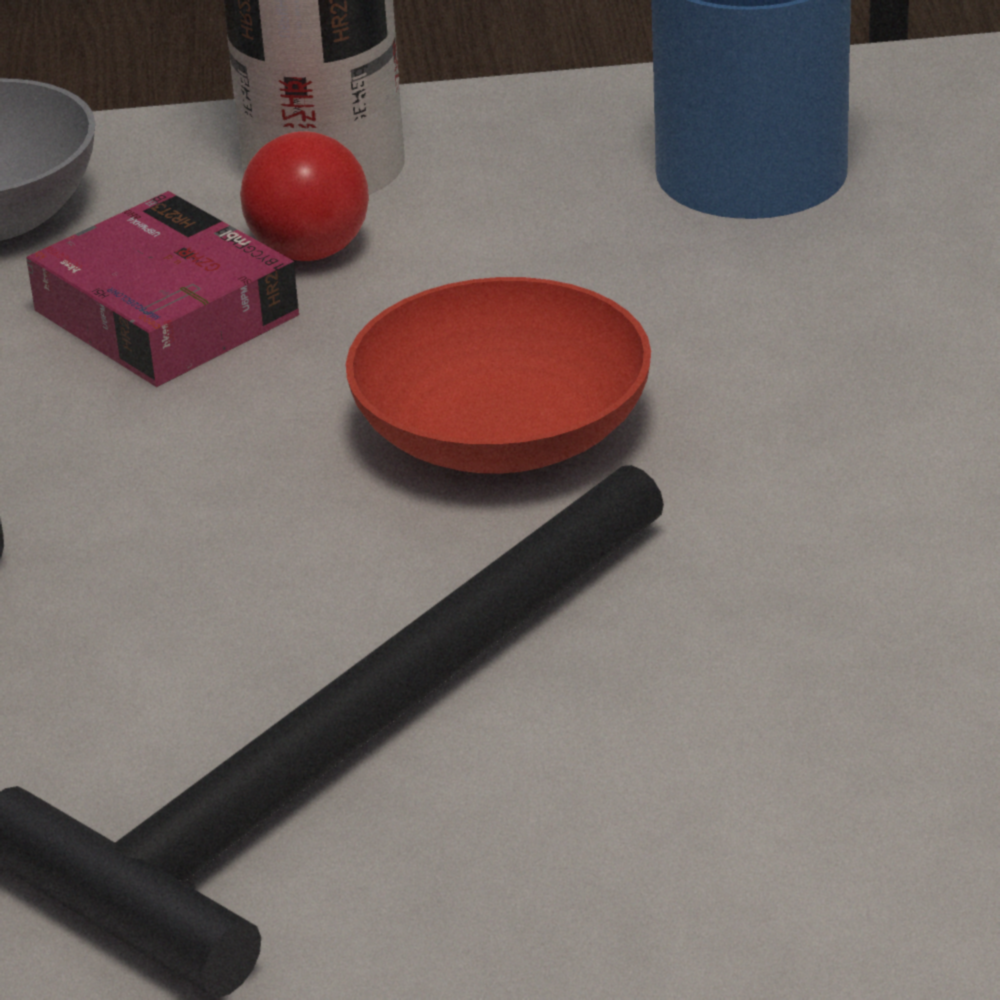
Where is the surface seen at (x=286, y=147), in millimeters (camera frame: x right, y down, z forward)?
(-93, -153, 1346)

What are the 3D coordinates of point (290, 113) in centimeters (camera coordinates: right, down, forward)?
(-9.4, -17.4, 138.9)

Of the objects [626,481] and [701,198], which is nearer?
[626,481]

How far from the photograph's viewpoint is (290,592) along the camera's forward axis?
1178 millimetres

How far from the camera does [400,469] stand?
1241 millimetres

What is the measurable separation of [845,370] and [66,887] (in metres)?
0.428

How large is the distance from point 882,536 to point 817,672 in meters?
0.087

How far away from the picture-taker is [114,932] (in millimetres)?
1015

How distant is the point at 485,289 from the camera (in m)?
1.291

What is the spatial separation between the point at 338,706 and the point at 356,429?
209mm

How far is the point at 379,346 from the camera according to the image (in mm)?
1271

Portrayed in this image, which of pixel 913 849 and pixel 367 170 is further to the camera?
pixel 367 170

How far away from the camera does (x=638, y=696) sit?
3.664ft

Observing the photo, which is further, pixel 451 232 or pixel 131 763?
pixel 451 232

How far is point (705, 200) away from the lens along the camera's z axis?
54.64 inches

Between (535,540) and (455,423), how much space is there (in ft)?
0.387

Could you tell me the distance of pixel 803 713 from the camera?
1104 mm
